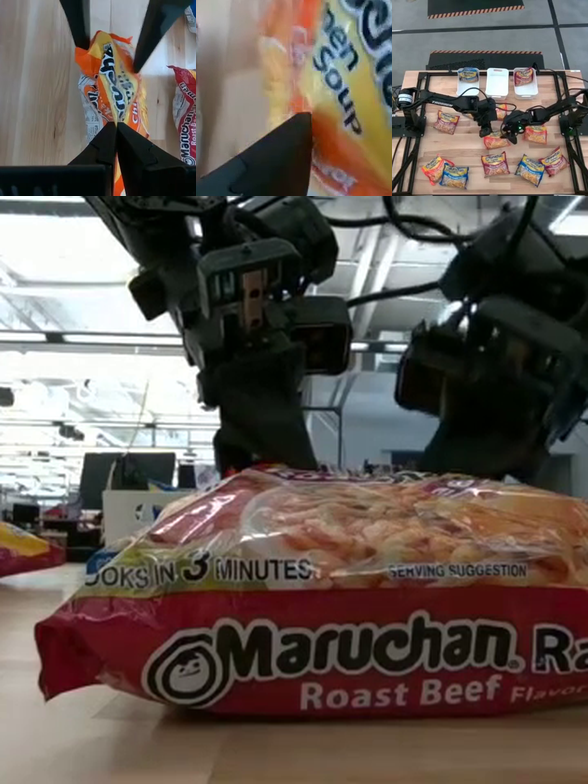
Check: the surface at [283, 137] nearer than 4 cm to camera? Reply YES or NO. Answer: NO
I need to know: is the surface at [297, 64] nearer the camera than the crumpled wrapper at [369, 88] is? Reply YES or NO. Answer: NO
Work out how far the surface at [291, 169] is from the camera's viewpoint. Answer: 7.9 cm
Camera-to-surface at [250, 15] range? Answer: 24.1 cm
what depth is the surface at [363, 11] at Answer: 9.1 cm
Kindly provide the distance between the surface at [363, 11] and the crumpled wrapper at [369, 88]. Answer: 2.1 cm
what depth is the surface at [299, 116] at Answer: 10.2 cm
